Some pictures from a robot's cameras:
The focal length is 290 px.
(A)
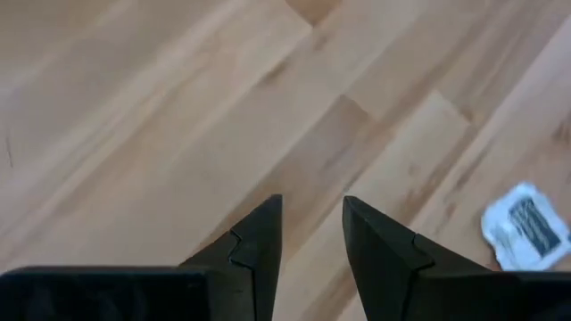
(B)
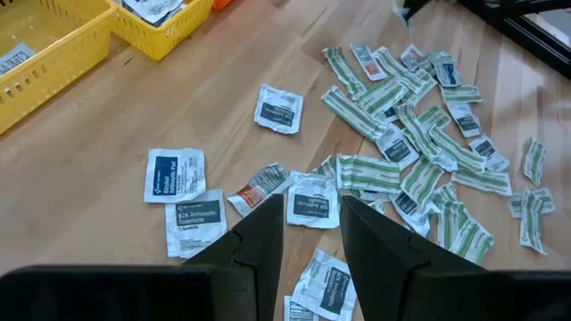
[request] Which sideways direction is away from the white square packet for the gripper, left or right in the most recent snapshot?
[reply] right
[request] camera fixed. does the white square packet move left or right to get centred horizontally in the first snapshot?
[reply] left
